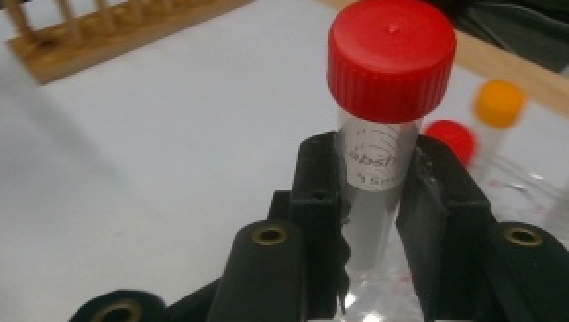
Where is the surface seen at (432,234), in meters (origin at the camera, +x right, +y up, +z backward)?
(0.028, -0.014, -0.078)

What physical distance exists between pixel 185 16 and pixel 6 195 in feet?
0.772

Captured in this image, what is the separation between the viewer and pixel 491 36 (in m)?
1.559

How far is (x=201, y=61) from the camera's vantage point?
1.337 ft

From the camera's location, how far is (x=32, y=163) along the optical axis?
0.323 m

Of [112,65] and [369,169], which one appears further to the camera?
[112,65]

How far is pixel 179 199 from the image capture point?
0.295 m

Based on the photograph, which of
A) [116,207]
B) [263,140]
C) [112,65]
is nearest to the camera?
[116,207]

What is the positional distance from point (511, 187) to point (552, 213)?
0.074 feet

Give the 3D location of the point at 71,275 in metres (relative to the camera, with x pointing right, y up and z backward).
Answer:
(-0.122, -0.066, -0.260)

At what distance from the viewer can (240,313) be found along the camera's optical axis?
5.6 cm

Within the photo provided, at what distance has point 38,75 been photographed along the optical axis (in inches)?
15.04

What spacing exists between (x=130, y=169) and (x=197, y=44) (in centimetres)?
16.8

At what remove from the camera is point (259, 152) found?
0.323 metres

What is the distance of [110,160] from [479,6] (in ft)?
5.927

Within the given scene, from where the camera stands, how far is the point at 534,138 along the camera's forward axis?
1.053ft

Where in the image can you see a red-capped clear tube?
(385, 108)

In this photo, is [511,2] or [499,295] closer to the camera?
[499,295]
